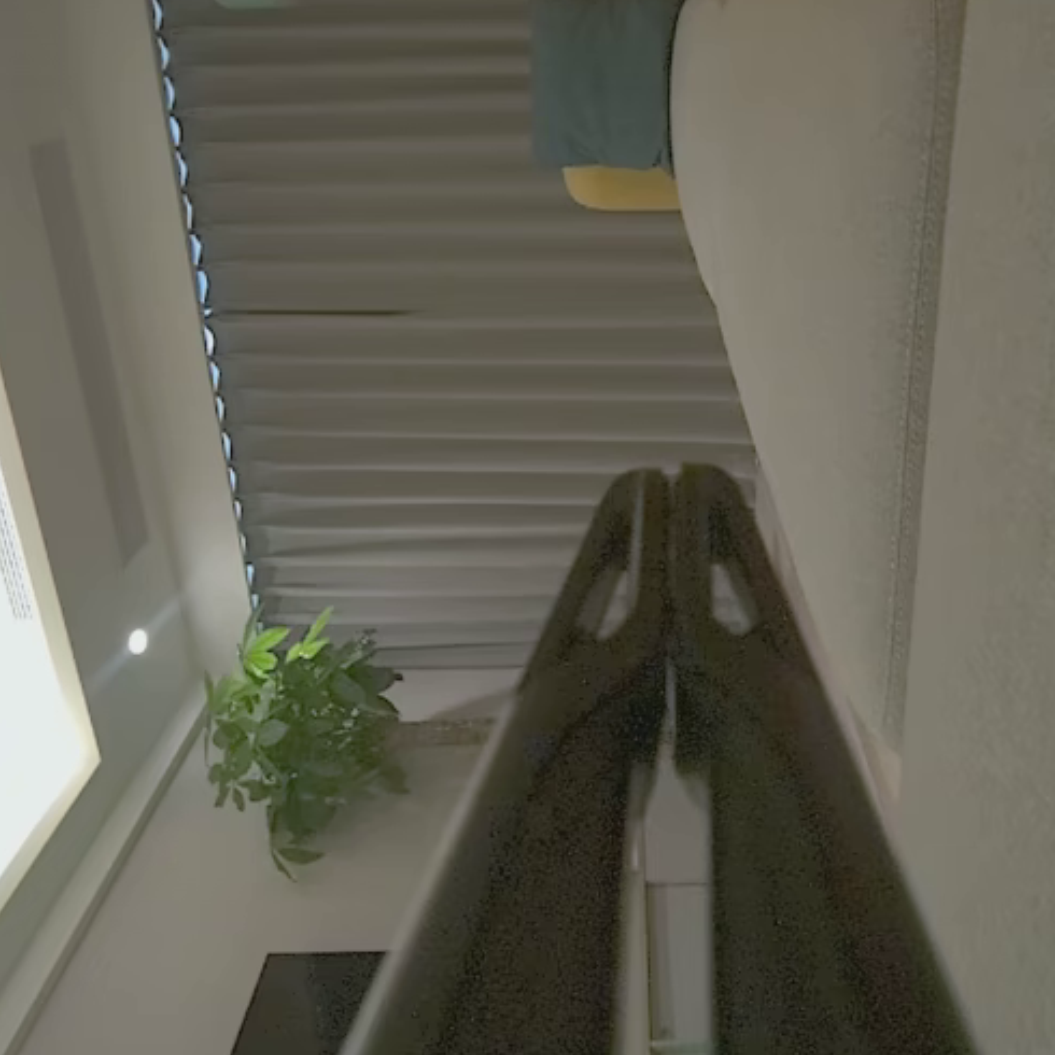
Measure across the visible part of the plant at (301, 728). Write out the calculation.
Actual size: about 72.2 cm
Opposite edges: (216, 795), (379, 667)
Size in pixels = sqrt((379 - 216)^2 + (795 - 667)^2) = 207 px
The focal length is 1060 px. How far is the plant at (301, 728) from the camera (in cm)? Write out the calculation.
Depth = focal length * actual size / size in pixels = 1060 * 72.2 / 207 = 369.7 cm
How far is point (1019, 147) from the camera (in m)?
0.31
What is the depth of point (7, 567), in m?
3.30
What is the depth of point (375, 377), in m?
4.07
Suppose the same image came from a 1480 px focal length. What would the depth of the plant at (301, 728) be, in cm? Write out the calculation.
Depth = focal length * actual size / size in pixels = 1480 * 72.2 / 207 = 516.2 cm
